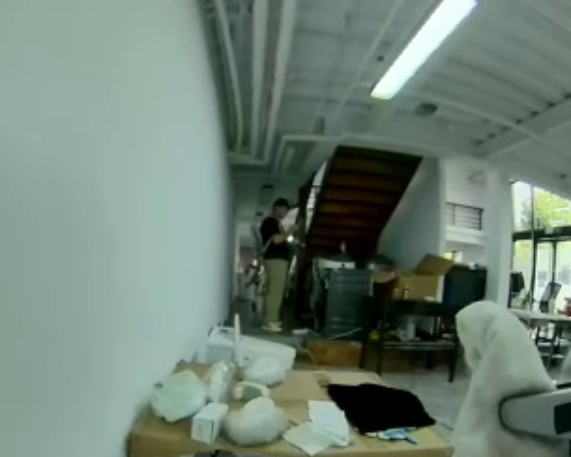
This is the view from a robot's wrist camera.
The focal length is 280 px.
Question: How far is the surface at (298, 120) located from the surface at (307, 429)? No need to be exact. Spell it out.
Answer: three hundred thirty-three centimetres

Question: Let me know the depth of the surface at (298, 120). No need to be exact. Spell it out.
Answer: three hundred forty-two centimetres

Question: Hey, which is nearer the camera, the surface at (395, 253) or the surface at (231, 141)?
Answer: the surface at (231, 141)

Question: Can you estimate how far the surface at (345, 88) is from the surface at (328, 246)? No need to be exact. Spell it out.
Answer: two hundred seventy-two centimetres

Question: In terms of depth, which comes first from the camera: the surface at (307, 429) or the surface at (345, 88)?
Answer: the surface at (307, 429)

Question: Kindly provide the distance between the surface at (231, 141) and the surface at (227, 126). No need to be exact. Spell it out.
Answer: thirty centimetres

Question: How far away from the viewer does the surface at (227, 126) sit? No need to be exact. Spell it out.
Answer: three hundred fourteen centimetres

